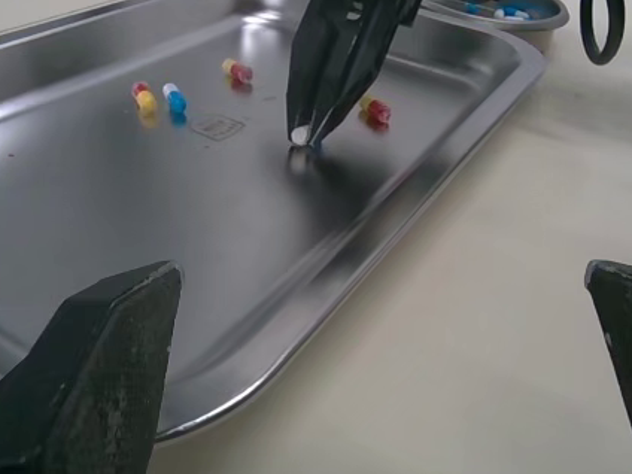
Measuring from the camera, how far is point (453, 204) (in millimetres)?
225

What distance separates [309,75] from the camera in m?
0.23

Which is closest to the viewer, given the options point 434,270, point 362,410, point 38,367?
point 38,367

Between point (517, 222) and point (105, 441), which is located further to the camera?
point (517, 222)

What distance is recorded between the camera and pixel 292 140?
0.796 feet

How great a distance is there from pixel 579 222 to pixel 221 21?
0.794 ft

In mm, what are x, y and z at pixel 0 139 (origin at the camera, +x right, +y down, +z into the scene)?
(-129, -40, 242)

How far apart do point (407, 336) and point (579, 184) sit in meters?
0.12

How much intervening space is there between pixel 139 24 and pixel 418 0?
155mm

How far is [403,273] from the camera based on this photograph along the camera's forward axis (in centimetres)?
19.3

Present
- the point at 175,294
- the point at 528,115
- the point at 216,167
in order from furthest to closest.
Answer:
the point at 528,115
the point at 216,167
the point at 175,294

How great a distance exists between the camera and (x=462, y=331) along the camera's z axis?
174 millimetres

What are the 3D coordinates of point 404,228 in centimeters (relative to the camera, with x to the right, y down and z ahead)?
(2.7, -0.2, 17.5)

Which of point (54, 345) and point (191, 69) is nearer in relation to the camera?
point (54, 345)

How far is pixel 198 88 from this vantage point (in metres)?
0.29

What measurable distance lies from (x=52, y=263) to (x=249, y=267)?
6.1cm

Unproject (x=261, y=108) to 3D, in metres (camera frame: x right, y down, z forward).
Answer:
(-0.025, -0.061, 0.278)

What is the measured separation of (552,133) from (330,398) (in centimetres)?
19.3

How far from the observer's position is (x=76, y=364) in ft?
0.22

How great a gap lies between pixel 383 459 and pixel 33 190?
0.16 m

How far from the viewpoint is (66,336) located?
0.234 feet

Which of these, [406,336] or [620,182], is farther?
[620,182]

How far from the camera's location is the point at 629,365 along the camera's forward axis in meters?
0.09
